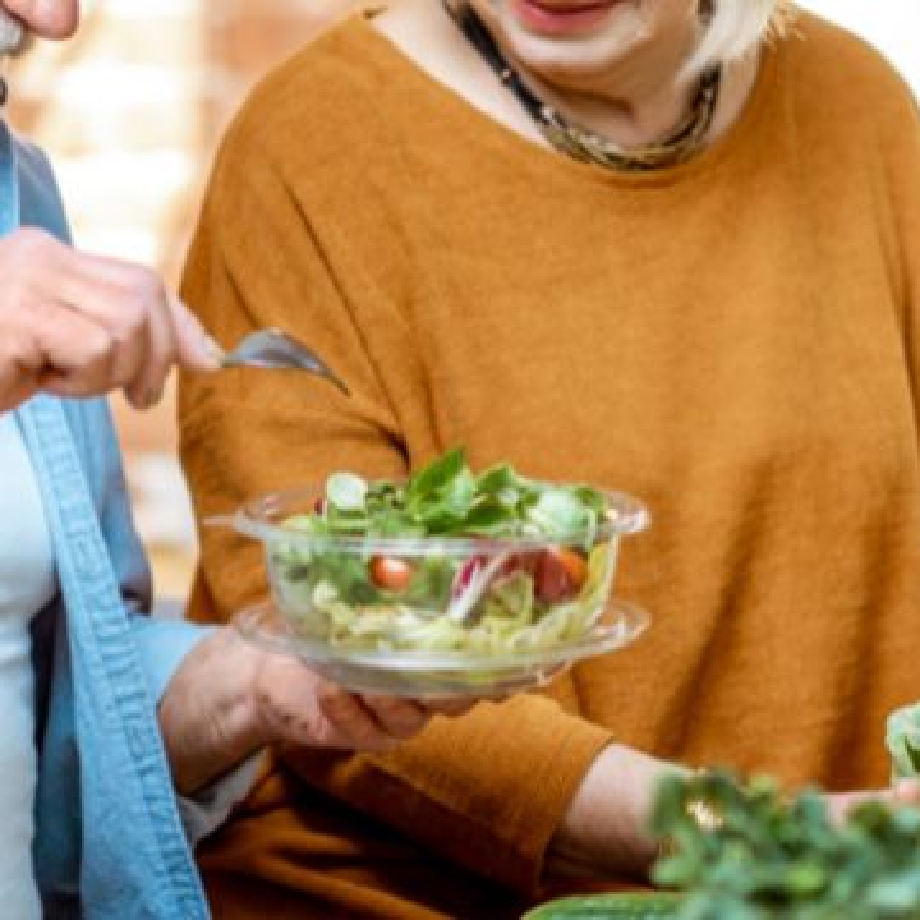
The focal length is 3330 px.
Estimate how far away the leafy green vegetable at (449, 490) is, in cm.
162.2
